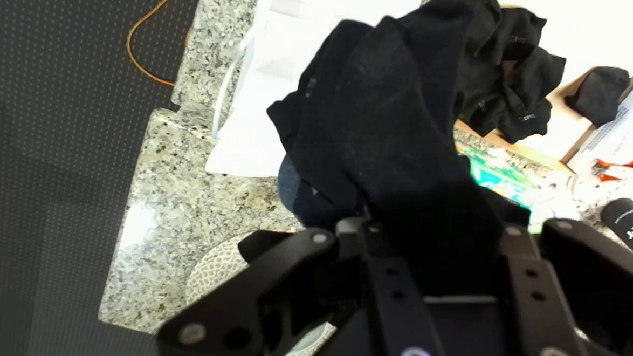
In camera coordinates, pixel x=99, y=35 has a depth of 1.4 meters.
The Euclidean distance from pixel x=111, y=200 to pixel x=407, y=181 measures 1.9 meters.
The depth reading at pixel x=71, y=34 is 1.4 meters.
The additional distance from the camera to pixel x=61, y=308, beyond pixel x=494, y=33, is 1.5 meters.
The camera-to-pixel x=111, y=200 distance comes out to 1.8 meters.
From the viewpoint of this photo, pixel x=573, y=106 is 0.7 meters away.
